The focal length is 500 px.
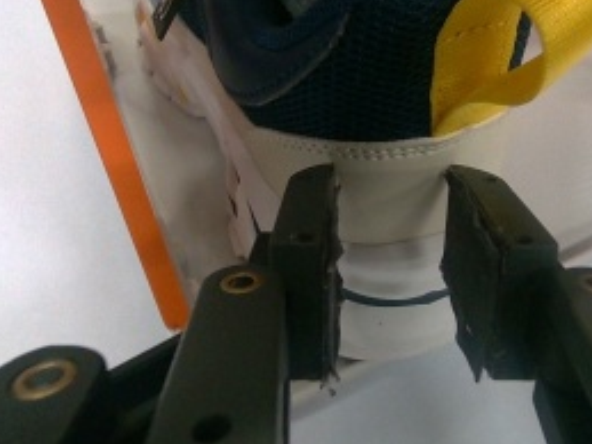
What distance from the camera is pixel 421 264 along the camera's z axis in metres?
0.119

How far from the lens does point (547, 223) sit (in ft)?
0.565

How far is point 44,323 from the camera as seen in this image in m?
0.154

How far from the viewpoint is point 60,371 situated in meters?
0.061

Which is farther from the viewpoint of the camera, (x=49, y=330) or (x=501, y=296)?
(x=49, y=330)

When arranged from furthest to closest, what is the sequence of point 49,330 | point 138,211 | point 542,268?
point 49,330 → point 138,211 → point 542,268

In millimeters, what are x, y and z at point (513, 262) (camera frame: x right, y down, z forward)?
(33, 6, 71)

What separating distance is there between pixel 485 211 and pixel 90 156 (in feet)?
0.487

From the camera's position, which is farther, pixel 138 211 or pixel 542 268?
pixel 138 211

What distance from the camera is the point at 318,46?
0.314 ft

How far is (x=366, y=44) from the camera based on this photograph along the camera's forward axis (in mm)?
95

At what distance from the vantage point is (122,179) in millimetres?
123

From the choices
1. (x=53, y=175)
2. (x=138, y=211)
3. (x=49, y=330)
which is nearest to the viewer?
(x=138, y=211)

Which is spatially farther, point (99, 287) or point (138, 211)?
point (99, 287)

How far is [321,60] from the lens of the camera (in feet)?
0.321

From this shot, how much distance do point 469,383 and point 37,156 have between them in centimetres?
16.4

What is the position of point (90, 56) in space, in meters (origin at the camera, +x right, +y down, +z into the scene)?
(-0.042, -0.035, 0.109)

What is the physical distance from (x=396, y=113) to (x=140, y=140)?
118 mm

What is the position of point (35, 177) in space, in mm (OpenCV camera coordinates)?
(-87, -15, 181)

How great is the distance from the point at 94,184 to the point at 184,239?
0.129 feet

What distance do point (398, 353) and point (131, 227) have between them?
8.1 cm

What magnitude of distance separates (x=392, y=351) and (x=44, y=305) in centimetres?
10.3

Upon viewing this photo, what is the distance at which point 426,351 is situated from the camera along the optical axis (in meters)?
0.148
